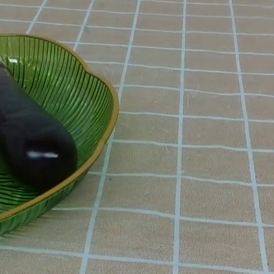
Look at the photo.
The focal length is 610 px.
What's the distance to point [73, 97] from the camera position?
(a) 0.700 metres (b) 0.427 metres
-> b
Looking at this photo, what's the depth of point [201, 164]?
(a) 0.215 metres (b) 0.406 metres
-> b
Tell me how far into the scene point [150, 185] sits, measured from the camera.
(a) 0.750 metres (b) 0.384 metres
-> b
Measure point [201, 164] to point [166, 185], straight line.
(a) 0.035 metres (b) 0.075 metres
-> a
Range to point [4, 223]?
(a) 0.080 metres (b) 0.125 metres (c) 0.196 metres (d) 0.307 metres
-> d
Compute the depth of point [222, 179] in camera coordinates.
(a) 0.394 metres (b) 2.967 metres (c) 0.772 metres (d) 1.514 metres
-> a
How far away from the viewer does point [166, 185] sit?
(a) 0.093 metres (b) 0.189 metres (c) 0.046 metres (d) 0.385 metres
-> d
